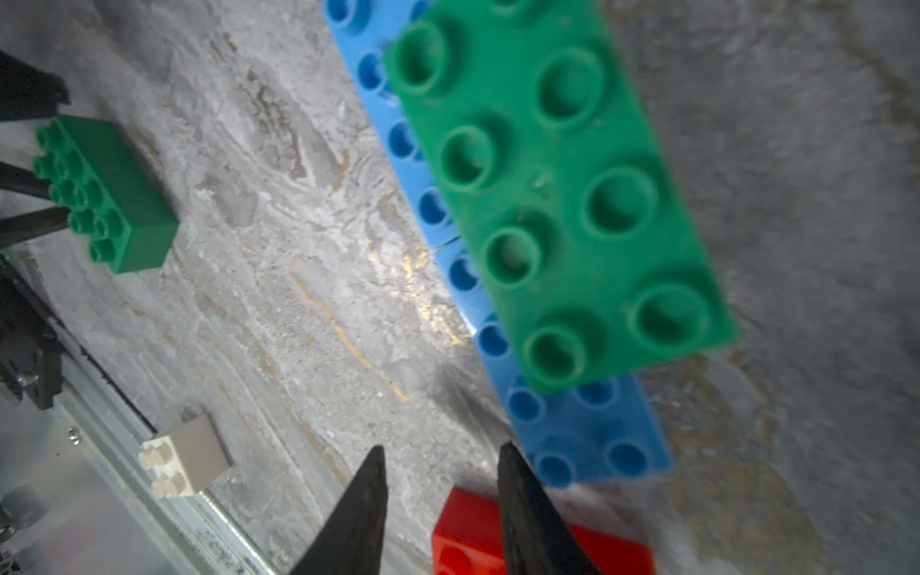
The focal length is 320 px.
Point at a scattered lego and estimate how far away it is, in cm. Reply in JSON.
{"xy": [187, 460], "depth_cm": 16.3}
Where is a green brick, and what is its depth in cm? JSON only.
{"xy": [100, 182], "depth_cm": 13.4}
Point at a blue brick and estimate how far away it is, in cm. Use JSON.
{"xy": [365, 25], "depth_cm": 7.6}
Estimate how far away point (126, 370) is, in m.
0.20
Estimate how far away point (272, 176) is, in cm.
11.9
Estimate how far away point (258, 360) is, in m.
0.14
